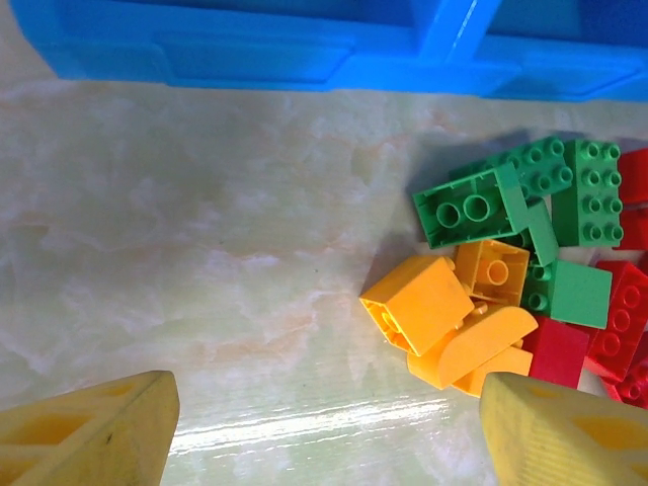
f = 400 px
Suppose the smooth orange brick @ (419, 303) is to be moved into the green brick @ (585, 210)'s column of the photo. Is the needed shift toward the left?
Answer:
no
If a detector's box for the green brick @ (585, 210) landed squarely on the smooth orange brick @ (419, 303), is the box displaced to the left or right of where it belongs?
Answer:
left
Zoomed in at the top of this image and scrolling down, which of the smooth orange brick @ (419, 303) or the green brick @ (585, 210) comes into view first?
Answer:
the green brick
